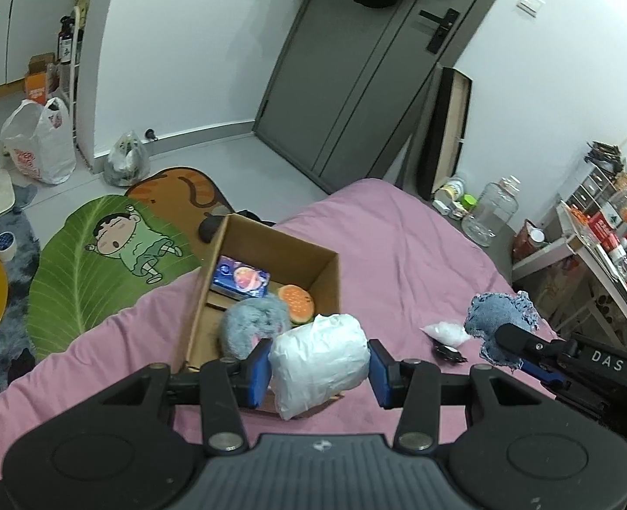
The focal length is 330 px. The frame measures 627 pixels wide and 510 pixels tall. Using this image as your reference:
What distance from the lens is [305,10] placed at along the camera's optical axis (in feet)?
3.928

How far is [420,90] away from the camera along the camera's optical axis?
1095 mm

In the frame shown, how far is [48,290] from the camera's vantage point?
0.680 metres

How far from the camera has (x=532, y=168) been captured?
3.128 ft

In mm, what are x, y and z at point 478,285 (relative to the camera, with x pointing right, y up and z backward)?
(364, -64, -649)

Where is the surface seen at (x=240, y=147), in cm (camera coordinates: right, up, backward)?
(-36.2, 53.6, -152.7)

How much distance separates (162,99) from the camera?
3.550 ft

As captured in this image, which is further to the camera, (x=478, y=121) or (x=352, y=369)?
(x=478, y=121)

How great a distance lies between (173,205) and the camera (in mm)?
1084

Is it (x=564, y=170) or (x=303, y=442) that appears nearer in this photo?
(x=303, y=442)

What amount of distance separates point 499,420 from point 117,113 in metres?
1.312

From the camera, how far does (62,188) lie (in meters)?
0.920

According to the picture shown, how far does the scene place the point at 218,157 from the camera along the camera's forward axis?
4.585ft

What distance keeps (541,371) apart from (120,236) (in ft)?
3.524

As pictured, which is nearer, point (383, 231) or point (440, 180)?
point (383, 231)

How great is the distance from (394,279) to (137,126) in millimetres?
1131

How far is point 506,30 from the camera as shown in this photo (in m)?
0.790

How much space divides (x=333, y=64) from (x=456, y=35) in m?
0.557

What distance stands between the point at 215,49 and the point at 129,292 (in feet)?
3.228

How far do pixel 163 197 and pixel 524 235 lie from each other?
125.0 cm

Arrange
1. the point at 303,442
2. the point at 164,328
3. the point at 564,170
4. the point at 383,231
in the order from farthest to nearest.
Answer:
the point at 564,170 > the point at 383,231 > the point at 164,328 > the point at 303,442

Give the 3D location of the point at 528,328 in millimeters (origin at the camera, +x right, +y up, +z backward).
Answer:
(159, -52, -197)

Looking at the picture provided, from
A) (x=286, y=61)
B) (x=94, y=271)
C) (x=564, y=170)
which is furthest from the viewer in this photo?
(x=286, y=61)
